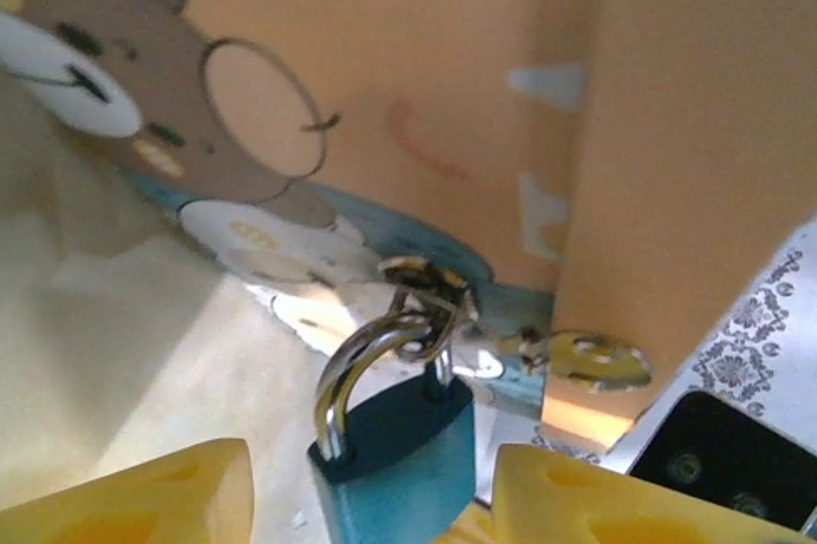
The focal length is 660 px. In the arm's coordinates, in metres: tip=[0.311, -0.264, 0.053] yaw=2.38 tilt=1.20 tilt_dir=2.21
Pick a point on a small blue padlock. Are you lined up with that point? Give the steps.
Small blue padlock: pixel (394, 474)
Spot straight below the gripper: (148, 396)
Offset right in the picture ~ -0.004 m
Offset up in the picture ~ 0.009 m (as if seen from straight overhead; perspective puts the point's pixel below the landing spot)
Picture right, in the arm's axes = (cos(yaw), sin(yaw)) = (cos(2.38), sin(2.38)) = (-0.724, 0.690)
Picture up, in the arm's axes = (-sin(yaw), cos(yaw)) = (-0.690, -0.724)
Move = offset right * picture right + offset up * picture up = -0.004 * (-0.724, 0.690) + 0.009 * (-0.690, -0.724) = (-0.003, -0.009) m
Target = tip + move = (0.311, -0.264) + (-0.003, -0.009) = (0.308, -0.273) m
Length of the move = sqrt((-0.003)**2 + (-0.009)**2) = 0.009 m
Lined up (within 0.02 m)? 0.009 < 0.02, so yes
